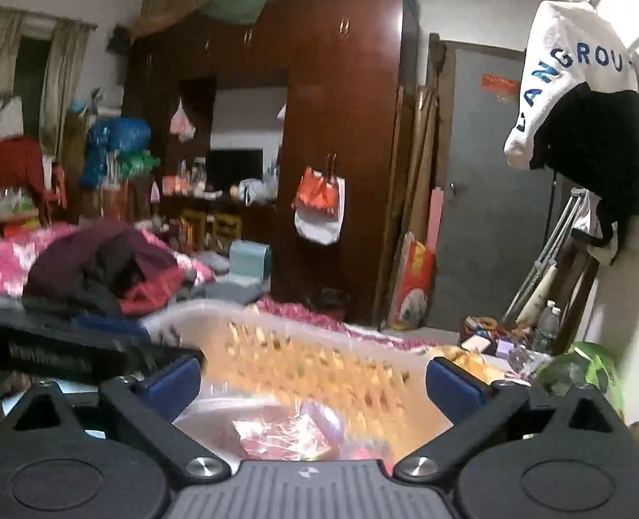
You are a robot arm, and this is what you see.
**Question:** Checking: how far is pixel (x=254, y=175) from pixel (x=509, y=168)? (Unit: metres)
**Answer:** It's about 1.93 m.

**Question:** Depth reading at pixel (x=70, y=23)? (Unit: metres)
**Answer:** Roughly 2.47 m from the viewpoint.

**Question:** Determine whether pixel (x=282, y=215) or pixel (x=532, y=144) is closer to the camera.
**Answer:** It looks like pixel (x=532, y=144) is nearer.

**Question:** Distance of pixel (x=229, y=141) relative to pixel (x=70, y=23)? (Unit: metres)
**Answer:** Around 2.27 m, point to point.

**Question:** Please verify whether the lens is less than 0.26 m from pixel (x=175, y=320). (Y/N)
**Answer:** N

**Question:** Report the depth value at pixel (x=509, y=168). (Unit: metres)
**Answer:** It's about 2.17 m away.

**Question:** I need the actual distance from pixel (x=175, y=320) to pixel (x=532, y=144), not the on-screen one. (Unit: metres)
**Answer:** Around 0.95 m, point to point.

